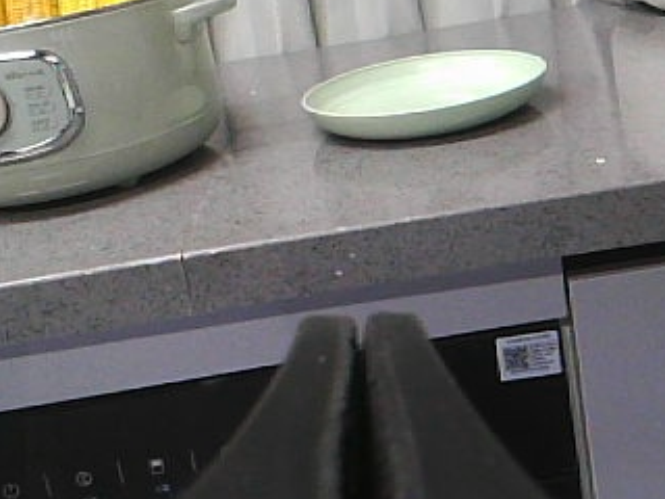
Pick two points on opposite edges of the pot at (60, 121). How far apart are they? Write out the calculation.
Physical size ≈ 12.3 cm
Opposite edges: (44, 21), (73, 193)
Size in the image = √((73 − 44)² + (193 − 21)²) = 174 px
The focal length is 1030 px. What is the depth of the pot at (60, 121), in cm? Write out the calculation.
Distance = focal length × physical size / size in the image = 1030 × 12.3 / 174 = 72.8 cm
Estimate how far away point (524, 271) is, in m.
0.64
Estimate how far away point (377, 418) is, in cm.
9.7
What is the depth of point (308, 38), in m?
1.23
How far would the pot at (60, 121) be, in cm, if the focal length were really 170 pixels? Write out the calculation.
Distance = focal length × physical size / size in the image = 170 × 12.3 / 174 = 12.0 cm
